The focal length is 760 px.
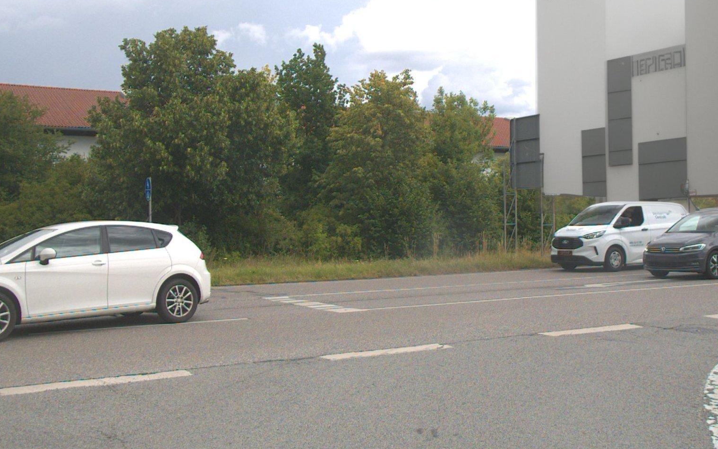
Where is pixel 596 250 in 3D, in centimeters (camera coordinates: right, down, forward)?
(681, 71, 2187)

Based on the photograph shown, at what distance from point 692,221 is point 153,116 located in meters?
19.1

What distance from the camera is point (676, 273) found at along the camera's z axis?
1934cm

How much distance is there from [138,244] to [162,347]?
2.46m

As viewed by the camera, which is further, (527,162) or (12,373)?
(527,162)

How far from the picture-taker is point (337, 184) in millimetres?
33396

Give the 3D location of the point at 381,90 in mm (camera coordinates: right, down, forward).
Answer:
(954, -5305, 31548)

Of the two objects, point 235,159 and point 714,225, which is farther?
point 235,159

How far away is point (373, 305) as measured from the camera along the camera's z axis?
42.7ft

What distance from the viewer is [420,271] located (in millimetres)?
21658

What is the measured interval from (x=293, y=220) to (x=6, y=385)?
29.0m

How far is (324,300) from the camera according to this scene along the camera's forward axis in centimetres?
1407

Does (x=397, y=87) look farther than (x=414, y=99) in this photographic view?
No

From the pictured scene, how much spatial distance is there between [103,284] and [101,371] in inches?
129

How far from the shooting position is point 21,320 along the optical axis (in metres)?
9.57

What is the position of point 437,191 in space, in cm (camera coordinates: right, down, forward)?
(329, -132, 3213)

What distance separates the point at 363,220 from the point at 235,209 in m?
5.28

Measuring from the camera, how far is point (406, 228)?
29652mm

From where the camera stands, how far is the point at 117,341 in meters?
9.27

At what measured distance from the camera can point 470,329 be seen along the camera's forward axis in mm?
9726

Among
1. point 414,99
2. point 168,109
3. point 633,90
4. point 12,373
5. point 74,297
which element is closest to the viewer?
point 12,373

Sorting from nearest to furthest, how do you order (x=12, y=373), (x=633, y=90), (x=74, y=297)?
(x=12, y=373), (x=74, y=297), (x=633, y=90)

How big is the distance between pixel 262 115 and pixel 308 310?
50.9ft
